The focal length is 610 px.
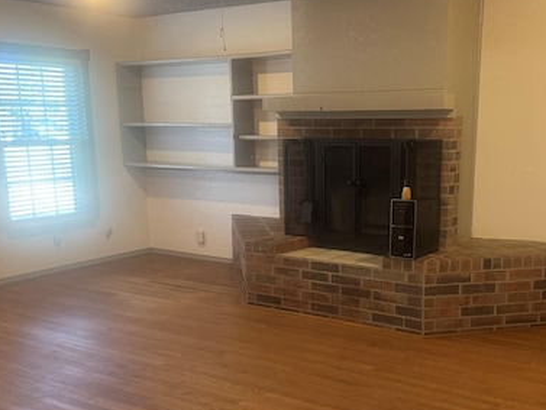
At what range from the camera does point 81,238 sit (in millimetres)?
6287

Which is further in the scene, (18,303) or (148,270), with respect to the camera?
(148,270)

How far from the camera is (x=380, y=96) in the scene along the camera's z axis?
4.39m

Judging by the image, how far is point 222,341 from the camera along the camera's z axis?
3976 mm

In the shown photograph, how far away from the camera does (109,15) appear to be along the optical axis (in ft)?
21.1

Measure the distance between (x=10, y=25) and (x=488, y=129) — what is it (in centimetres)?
413

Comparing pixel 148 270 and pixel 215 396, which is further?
pixel 148 270

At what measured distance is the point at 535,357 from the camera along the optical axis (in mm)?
3496

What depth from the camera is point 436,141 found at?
14.2ft

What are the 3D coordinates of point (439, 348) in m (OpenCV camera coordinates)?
(1.05, 0.90, 3.71)

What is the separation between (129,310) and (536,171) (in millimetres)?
3233

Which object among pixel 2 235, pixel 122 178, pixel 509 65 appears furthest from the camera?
pixel 122 178

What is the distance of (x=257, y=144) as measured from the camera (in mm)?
5953

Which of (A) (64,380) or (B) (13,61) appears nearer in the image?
(A) (64,380)

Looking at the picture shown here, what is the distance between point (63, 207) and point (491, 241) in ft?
13.1

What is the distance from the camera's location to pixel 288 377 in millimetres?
3350

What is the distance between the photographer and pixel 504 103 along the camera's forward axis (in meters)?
4.49

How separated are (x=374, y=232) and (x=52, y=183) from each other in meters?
3.17

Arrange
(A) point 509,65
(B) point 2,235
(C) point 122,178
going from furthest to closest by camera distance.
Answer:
(C) point 122,178 → (B) point 2,235 → (A) point 509,65

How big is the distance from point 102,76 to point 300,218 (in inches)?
108

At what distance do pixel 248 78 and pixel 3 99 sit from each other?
2.12 meters

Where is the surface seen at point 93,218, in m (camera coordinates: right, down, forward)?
(-1.79, 0.14, 6.39)

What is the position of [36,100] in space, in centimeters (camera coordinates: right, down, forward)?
(-212, -93, 588)
